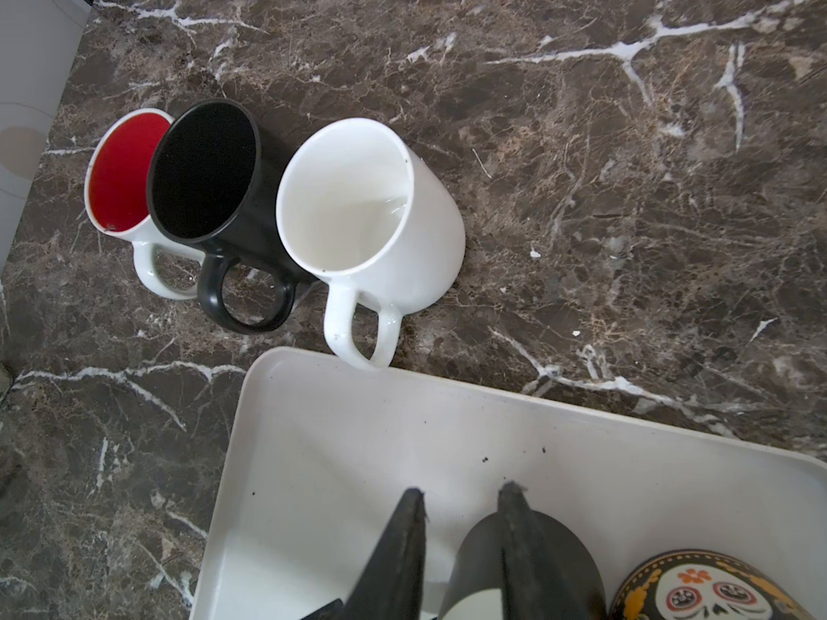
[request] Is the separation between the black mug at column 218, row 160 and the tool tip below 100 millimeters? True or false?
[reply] false
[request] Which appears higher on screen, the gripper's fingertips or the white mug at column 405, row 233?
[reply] the white mug at column 405, row 233
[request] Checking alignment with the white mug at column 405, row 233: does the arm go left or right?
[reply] left
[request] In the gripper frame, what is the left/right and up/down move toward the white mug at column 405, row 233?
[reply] left by 2.5 centimeters, up by 4.1 centimeters
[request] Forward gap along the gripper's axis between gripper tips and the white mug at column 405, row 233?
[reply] 10.6 centimeters
